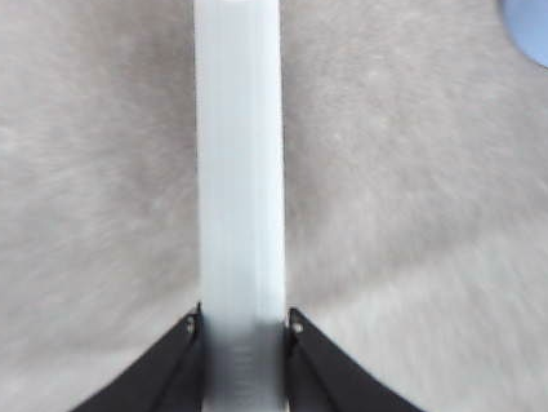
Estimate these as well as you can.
Question: Which one is deeper in the image, the pale handle located at (237, 158) or pixel (544, 327)?
Answer: Pixel (544, 327)

Question: Which one is deeper in the image, pixel (475, 318) or pixel (218, 313)?
Answer: Pixel (475, 318)

Question: Which one is deeper in the image, pixel (381, 111) or pixel (222, 118)?
Answer: Pixel (381, 111)

Question: how far between pixel (182, 191) and the pale handle located at (237, 158)
Answer: 13.8 cm

